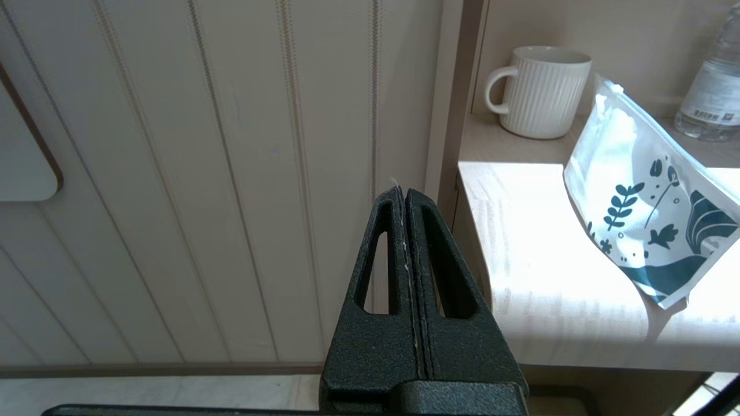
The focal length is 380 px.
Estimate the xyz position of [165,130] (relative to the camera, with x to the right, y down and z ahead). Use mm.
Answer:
(-292, -119, 536)

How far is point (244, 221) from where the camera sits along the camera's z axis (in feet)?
2.141

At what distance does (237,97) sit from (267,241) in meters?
0.276

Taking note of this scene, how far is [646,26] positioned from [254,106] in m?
0.533

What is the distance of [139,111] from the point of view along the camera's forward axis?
519mm

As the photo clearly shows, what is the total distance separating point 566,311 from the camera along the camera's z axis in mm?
271

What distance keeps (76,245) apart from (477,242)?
737 millimetres

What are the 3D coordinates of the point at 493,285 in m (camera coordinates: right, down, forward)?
(0.091, 0.053, 0.279)

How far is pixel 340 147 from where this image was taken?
549 mm

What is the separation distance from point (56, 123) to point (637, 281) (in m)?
0.715

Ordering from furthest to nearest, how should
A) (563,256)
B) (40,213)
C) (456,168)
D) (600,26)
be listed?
(40,213), (600,26), (456,168), (563,256)

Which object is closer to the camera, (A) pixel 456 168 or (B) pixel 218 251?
(A) pixel 456 168

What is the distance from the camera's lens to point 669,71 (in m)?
0.528

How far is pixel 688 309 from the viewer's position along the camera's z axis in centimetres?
26.7

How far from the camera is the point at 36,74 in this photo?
48.2cm

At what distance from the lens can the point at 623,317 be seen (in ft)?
0.890

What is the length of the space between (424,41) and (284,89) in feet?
0.614

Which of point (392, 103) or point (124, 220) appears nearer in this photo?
point (392, 103)

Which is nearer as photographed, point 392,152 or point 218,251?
point 392,152

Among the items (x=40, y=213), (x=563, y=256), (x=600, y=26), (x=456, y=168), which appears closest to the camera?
(x=563, y=256)

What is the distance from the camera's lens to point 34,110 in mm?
514

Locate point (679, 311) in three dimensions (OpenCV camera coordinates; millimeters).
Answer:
(222, 70, 268)

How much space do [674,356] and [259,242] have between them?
594 mm
